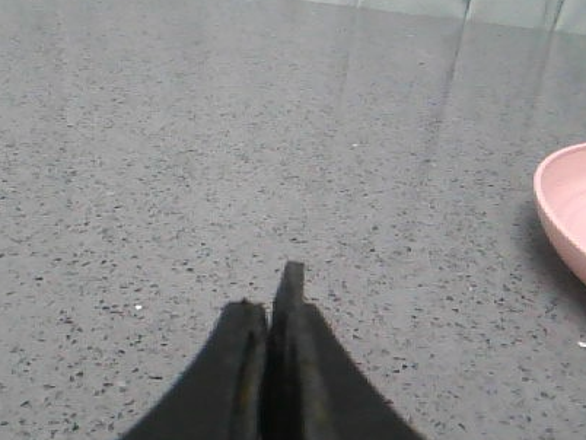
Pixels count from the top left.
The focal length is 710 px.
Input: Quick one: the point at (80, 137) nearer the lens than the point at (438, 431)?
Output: No
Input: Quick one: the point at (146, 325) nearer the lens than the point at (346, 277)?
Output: Yes
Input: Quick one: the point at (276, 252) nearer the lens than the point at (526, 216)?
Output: Yes
